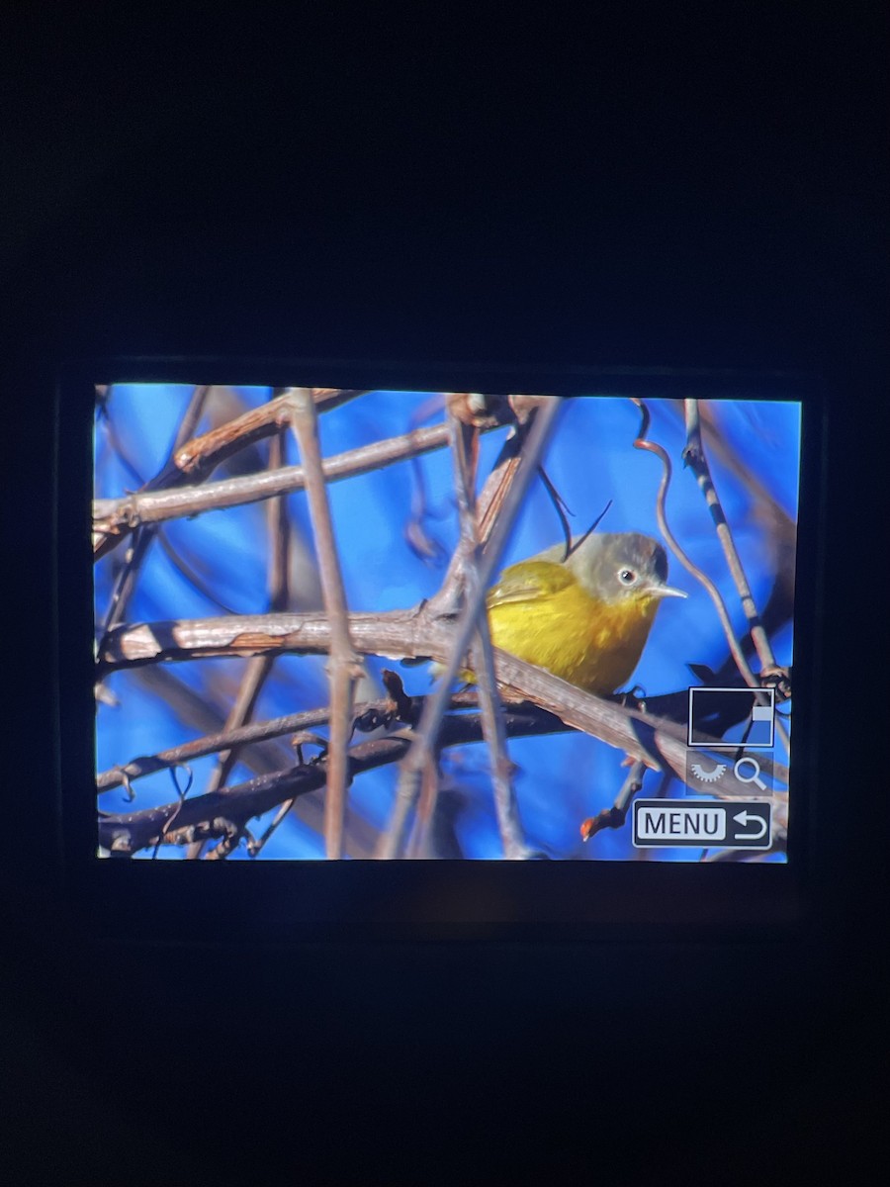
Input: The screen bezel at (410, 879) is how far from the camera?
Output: 0.091 m
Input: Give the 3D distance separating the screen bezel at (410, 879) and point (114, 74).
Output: 0.076 m
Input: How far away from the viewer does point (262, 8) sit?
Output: 0.086 m
